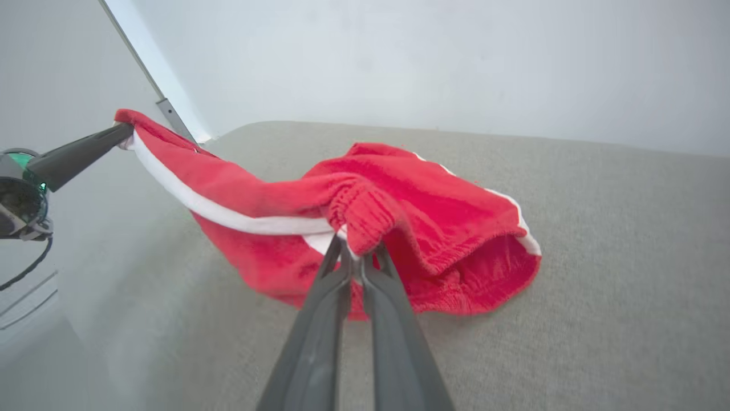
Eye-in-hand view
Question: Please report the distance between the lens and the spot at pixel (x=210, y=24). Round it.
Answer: 75 cm

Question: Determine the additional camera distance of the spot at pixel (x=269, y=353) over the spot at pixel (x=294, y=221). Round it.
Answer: 9 cm

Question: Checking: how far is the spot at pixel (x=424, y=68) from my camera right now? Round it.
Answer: 53 cm

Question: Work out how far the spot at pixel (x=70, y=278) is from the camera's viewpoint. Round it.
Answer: 38 cm

